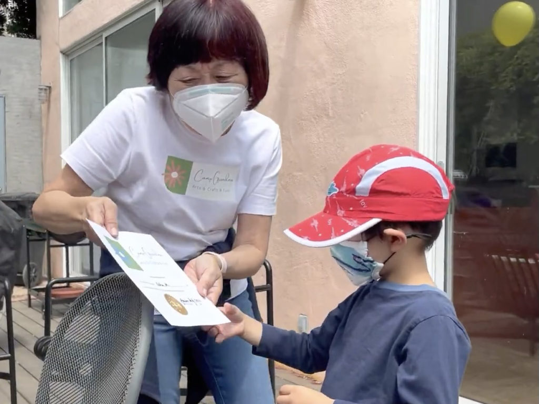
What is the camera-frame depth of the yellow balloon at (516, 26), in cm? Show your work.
Edges: (513, 1), (513, 46)
Real span parallel to the image plane ~ 20.1 cm
Apparent span = 46 - 1 = 45 px
Focal length ~ 650 px
Distance from the camera = focal length * real span / apparent span = 650 * 20.1 / 45 = 290.3 cm
